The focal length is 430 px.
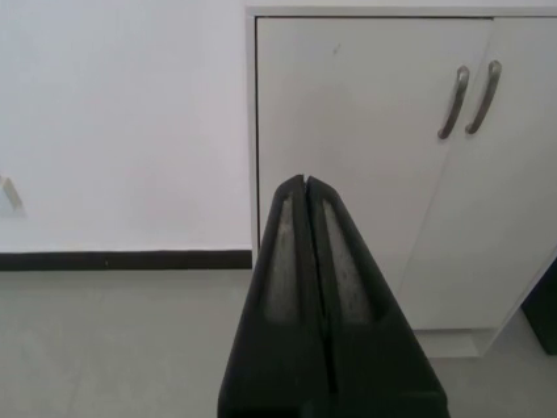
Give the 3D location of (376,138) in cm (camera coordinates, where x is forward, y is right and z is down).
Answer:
(54.5, 12.2, -8.9)

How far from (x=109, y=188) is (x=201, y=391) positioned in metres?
0.50

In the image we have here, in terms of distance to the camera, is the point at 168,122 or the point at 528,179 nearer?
the point at 528,179

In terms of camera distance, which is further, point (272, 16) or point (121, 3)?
point (121, 3)

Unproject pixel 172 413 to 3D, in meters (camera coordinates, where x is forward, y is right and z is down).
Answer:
(0.912, -0.226, 0.435)

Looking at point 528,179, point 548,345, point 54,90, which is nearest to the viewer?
point 528,179

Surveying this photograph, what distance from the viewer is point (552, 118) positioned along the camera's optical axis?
55.0cm

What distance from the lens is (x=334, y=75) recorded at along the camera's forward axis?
0.48 m

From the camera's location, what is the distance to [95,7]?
69.9 centimetres

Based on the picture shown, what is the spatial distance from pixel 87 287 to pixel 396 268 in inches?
31.49

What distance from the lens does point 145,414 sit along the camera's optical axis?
2.978 feet

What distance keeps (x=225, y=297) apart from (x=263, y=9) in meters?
0.82

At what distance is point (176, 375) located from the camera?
0.97 meters

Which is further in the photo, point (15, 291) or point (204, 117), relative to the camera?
point (15, 291)

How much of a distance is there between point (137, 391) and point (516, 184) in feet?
2.78

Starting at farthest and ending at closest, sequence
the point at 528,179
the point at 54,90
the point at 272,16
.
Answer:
the point at 54,90 > the point at 528,179 > the point at 272,16

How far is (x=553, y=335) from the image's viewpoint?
38.89 inches

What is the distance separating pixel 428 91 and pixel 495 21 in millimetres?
94

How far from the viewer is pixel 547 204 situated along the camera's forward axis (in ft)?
2.16

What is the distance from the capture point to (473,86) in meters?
0.51

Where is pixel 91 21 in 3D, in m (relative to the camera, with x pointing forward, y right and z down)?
(0.715, -0.315, -0.315)

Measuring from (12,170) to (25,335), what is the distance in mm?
404

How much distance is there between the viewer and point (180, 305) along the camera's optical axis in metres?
1.09
